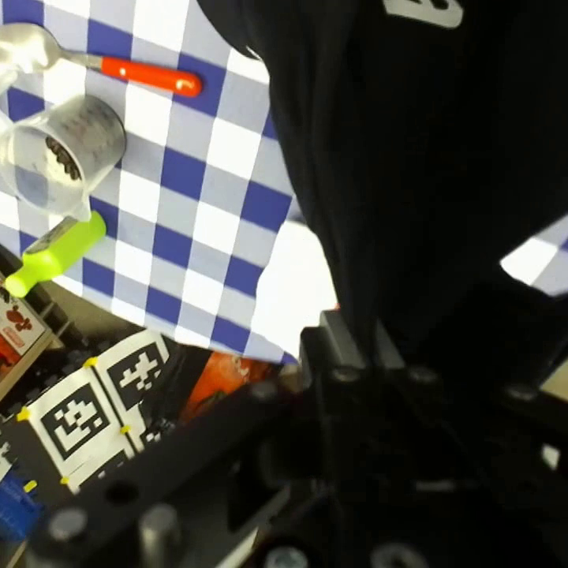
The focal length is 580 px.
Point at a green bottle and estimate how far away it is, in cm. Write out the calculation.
Position in the image: (58, 249)
Endpoints: (6, 290), (102, 218)
Span in the image = √((102 − 6)² + (290 − 218)²) = 120 px
Actual span ≈ 11.9 cm
Distance = focal length × actual span / span in the image = 580 × 11.9 / 120 = 57.5 cm
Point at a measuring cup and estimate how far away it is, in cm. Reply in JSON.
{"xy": [75, 134], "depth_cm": 45.4}
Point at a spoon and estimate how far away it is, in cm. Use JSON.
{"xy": [150, 77], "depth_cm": 46.0}
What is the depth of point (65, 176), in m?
0.513
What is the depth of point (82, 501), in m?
0.089
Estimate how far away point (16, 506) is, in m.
1.607
